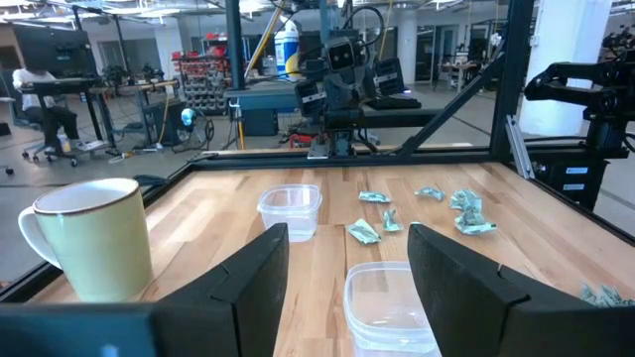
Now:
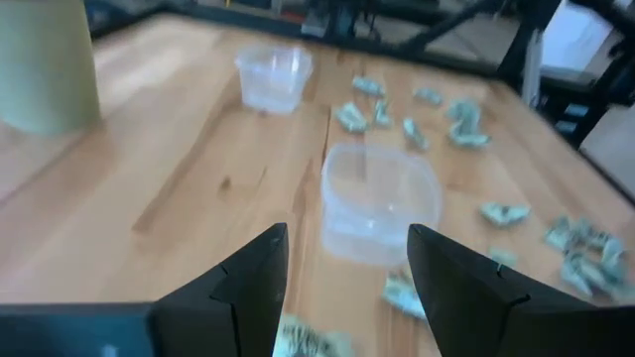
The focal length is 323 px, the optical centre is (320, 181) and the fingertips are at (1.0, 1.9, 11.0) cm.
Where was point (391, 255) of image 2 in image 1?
[425, 354]
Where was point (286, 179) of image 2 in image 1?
[316, 304]
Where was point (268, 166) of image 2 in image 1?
[298, 294]
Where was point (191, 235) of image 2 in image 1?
out of view
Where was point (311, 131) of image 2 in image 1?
[330, 251]
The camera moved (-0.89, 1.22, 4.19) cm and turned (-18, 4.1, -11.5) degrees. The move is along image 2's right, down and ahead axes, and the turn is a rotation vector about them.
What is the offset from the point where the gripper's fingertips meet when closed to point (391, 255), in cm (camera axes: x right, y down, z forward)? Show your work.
In image 1: (425, 354)
Lens distortion: small
Corrected for the turn = (425, 354) rotated by (18, -4.1, 11.5) degrees = (368, 250)
Shift in x = 368 - 391 = -23 px
Pixels from centre = 368 - 320 = 48 px
Depth = (focal length * move right - pixels from centre * move ahead) / shift = (323 * (-0.89) - 48 * 4.19) / (-23) = (-287.47 - 201.12) / (-23) = -488.59 / (-23) = 21.2 cm
Right of the camera = (x - centre x) * depth / focal length = (391 - 320) * 21.2 / 323 = 4.7 cm
Down from the camera = (y - centre y) * depth / focal length = (255 - 181) * 21.2 / 323 = 4.9 cm
Offset = (right, down, depth) - fingertips = (4.7, 4.9, 21.2) - (1.0, 1.9, 11.0) = (3.7, 3.0, 10.2) cm
Would the fingertips close on that exact spot? no
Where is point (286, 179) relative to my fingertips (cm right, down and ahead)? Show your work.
In image 1: (316, 304)
Lens distortion: small
Corrected for the turn = (316, 304) rotated by (18, -4.1, 11.5) degrees = (281, 193)
Shift in y = 193 - 179 = 14 px
Pixels from centre = 193 - 181 = 12 px
Depth = (focal length * move down - pixels from centre * move ahead) / shift = (323 * 1.22 - 12 * 4.19) / 14 = (394.06 - 50.28) / 14 = 343.78 / 14 = 24.6 cm
Right of the camera = (x - centre x) * depth / focal length = (286 - 320) * 24.6 / 323 = -2.6 cm
Down from the camera = (y - centre y) * depth / focal length = (179 - 181) * 24.6 / 323 = -0.2 cm
Offset = (right, down, depth) - fingertips = (-2.6, -0.2, 24.6) - (1.0, 1.9, 11.0) = (-3.6, -2.1, 13.6) cm
Would the fingertips close on that exact spot? no
